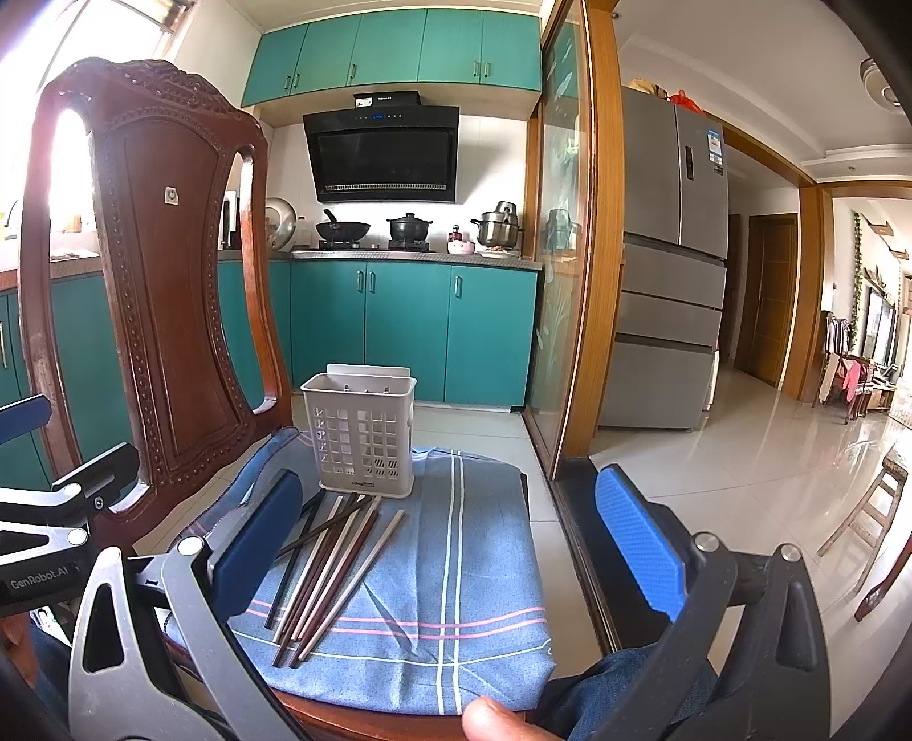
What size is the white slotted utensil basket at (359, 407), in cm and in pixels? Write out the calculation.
Real size ≈ 17.7 cm
Opposite edges: (356, 492), (358, 365)
Size in the image = √((358 - 356)² + (492 - 365)²) = 127 px
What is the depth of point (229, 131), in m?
0.347
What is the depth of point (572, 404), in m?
1.147
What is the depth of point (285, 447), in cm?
50.3
